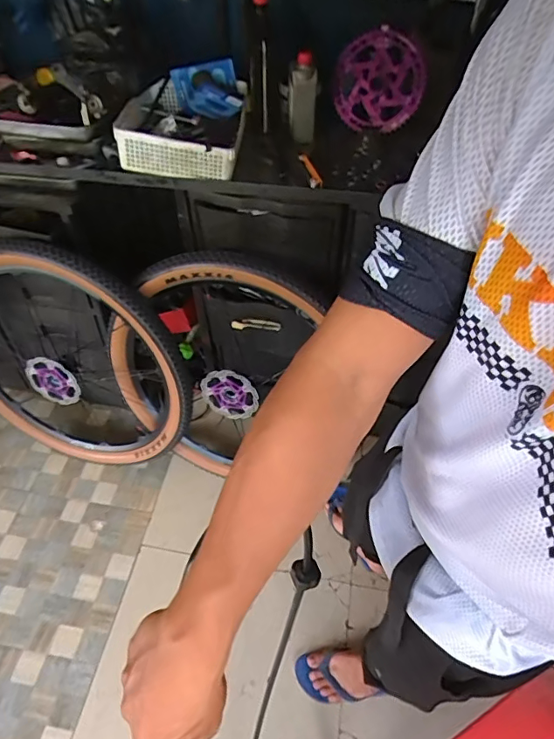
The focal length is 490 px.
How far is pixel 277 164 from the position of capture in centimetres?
102.1

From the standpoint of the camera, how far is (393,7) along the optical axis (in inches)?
39.41

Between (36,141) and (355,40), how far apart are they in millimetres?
713

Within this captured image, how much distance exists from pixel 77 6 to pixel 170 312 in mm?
771

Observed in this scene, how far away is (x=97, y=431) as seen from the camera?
65.39 inches

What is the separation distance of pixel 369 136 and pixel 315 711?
1310mm

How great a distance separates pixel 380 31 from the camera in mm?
1033

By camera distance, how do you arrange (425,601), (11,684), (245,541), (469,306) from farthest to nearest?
(11,684) → (425,601) → (245,541) → (469,306)

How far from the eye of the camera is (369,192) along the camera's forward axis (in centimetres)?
97.3

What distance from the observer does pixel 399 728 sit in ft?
3.58

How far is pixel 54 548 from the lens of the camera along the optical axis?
1386 millimetres

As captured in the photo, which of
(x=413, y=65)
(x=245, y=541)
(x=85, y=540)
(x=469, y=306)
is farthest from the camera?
(x=85, y=540)

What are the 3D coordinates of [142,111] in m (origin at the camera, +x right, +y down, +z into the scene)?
(-0.293, -0.564, 1.066)

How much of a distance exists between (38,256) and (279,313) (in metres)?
0.57

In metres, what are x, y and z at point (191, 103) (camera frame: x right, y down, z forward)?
(-0.185, -0.578, 1.060)

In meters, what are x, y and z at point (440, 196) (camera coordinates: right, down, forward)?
(0.097, -0.102, 0.290)

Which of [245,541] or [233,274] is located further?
[233,274]

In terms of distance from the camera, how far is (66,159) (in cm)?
107.3

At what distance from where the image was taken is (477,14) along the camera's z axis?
3.260 feet

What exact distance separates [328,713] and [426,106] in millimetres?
1381

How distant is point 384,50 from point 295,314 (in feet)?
1.94

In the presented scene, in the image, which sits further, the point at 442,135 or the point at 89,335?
the point at 89,335

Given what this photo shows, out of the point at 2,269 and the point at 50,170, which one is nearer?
the point at 50,170
